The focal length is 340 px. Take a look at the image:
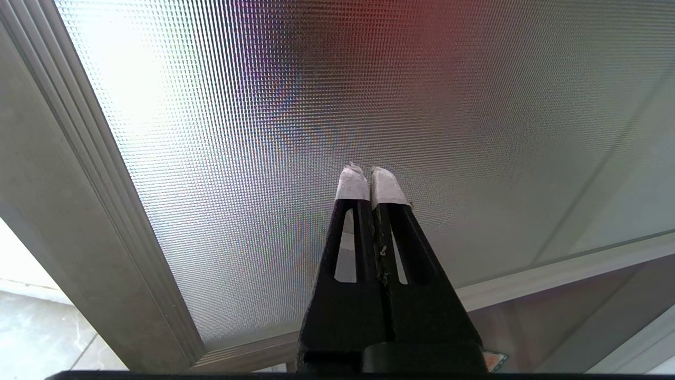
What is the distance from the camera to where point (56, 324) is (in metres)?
1.143

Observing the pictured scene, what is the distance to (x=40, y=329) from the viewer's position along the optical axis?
1.129 meters

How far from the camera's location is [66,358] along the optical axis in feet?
3.512

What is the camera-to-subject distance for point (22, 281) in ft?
3.819
